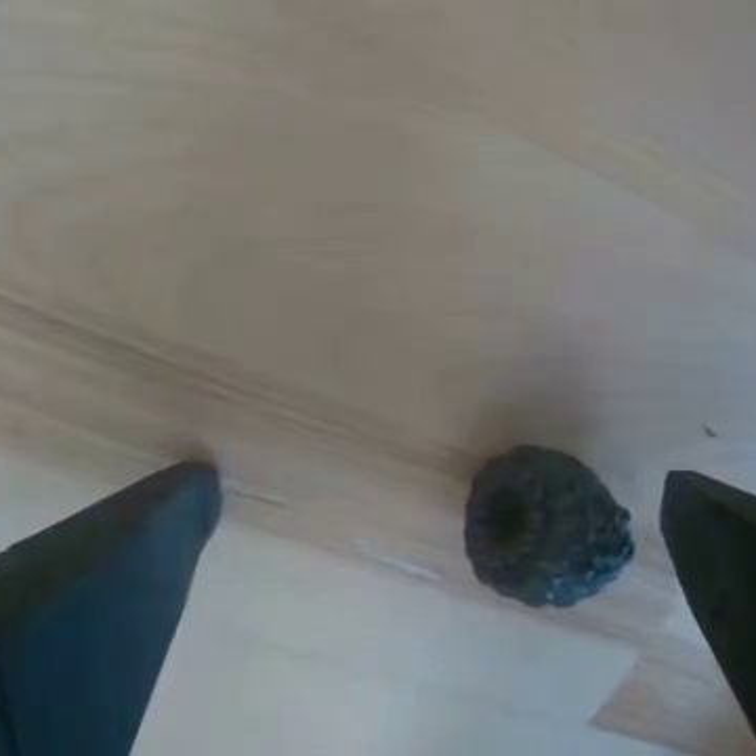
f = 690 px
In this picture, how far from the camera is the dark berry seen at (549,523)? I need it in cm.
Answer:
~10.2 cm
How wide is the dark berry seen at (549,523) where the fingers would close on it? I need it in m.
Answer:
~0.026 m
